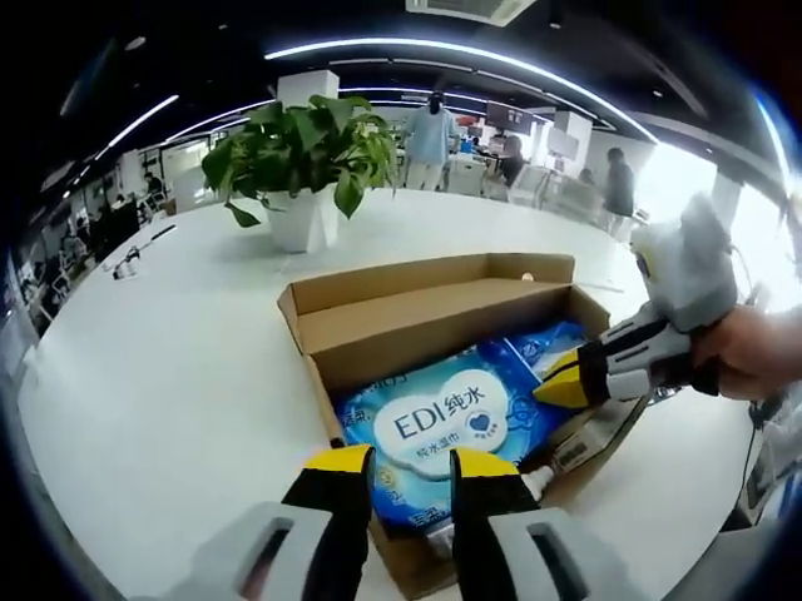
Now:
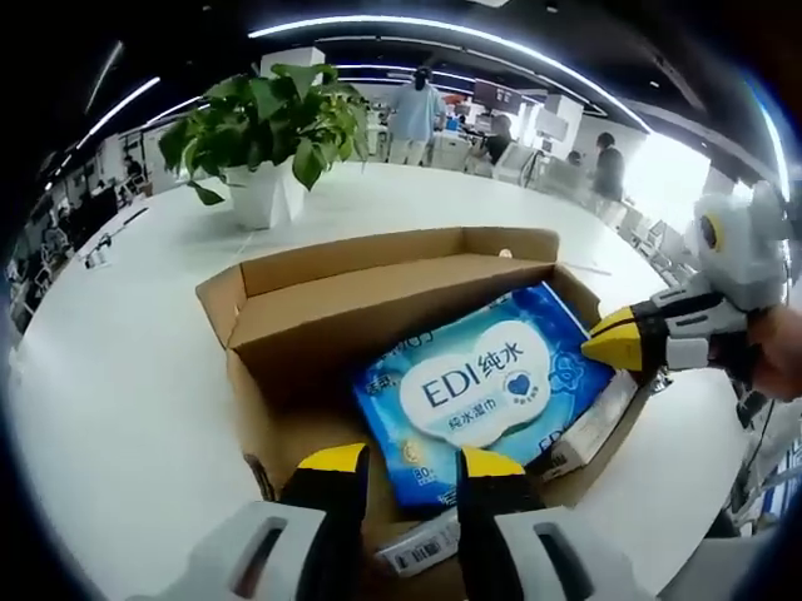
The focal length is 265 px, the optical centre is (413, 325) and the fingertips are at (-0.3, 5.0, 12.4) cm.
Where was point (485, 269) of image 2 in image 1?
[511, 292]
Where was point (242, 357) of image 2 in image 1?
[316, 364]
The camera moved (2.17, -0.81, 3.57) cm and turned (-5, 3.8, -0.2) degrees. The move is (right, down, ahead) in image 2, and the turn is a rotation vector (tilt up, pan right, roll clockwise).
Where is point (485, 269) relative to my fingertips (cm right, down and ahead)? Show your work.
Match in image 1: (511, 292)
Lens distortion: too large to triangulate
Depth by eye ≈ 22.0 cm
Right of the camera ≈ 6.2 cm
Down from the camera ≈ -4.9 cm
Offset = (right, down, depth) − fingertips = (6.2, -4.9, 22.0) − (-0.3, 5.0, 12.4) = (6.5, -9.9, 9.6) cm
Between the fingers? no
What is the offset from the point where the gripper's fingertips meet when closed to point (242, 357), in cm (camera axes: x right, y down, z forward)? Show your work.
Match in image 1: (316, 364)
Lens distortion: too large to triangulate
Depth by eye ≈ 13.2 cm
Right of the camera ≈ -10.1 cm
Down from the camera ≈ 1.9 cm
Offset = (right, down, depth) − fingertips = (-10.1, 1.9, 13.2) − (-0.3, 5.0, 12.4) = (-9.8, -3.1, 0.8) cm
Between the fingers? no
